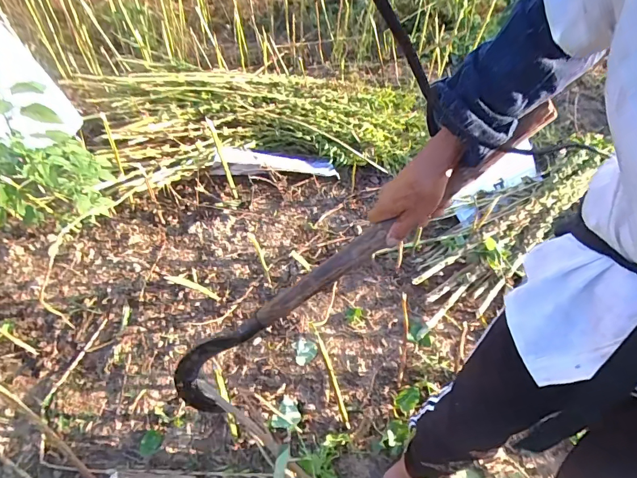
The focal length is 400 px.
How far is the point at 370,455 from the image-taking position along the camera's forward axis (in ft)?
3.211

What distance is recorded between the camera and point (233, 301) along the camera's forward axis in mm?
1259

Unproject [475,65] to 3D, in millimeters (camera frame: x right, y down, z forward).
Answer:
(159, -175, 400)

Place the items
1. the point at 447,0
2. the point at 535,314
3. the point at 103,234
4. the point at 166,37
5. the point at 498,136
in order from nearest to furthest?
the point at 498,136 → the point at 535,314 → the point at 103,234 → the point at 447,0 → the point at 166,37

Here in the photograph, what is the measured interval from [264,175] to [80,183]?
656 mm

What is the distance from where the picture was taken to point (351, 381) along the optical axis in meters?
1.098

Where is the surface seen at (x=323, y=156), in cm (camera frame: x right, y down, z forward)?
(2.0, -33.8, 163.1)

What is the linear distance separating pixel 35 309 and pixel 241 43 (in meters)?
1.838

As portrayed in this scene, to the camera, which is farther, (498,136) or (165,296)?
(165,296)

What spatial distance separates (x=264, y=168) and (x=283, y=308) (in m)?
1.079

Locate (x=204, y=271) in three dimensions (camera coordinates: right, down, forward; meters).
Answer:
(-0.384, 0.110, 1.330)

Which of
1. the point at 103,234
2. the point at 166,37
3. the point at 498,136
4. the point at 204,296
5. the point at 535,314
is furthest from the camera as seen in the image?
the point at 166,37

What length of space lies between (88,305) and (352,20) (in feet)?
5.893

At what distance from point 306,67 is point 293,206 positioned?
3.516 feet

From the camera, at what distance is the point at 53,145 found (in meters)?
1.092

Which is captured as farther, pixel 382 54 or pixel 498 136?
pixel 382 54

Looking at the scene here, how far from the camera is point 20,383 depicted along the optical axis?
103.8 cm

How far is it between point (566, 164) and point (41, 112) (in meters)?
1.782

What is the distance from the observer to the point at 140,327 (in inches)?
46.40

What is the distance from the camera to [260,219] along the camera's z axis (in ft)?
4.940

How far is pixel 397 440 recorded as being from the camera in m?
0.998

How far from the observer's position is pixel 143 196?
152.7 cm

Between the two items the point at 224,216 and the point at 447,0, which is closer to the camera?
the point at 224,216
